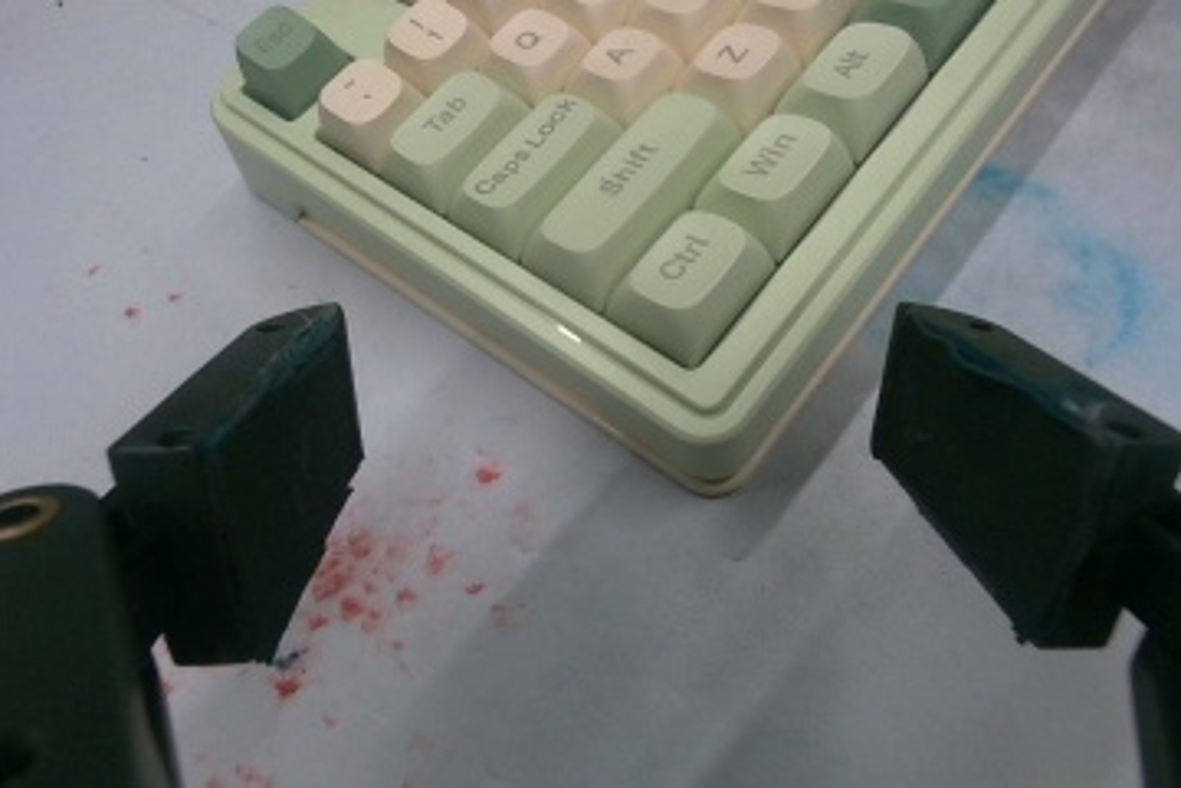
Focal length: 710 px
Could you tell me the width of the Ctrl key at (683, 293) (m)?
0.022
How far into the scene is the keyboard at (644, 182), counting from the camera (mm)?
117
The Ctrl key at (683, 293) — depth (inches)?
4.2
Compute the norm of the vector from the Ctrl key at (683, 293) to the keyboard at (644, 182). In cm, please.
2.3
